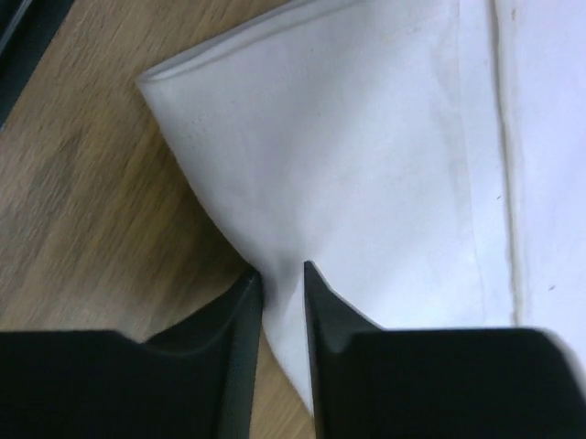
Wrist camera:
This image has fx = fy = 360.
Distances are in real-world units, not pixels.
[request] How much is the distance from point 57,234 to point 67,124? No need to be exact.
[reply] Close to 36 millimeters.
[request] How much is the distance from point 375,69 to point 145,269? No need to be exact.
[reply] Close to 118 millimeters.
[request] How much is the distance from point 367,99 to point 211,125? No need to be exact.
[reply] Close to 65 millimeters.
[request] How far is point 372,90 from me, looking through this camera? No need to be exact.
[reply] Its depth is about 146 millimeters.
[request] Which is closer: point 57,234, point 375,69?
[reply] Going with point 57,234.
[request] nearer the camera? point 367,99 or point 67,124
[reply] Point 67,124 is closer to the camera.
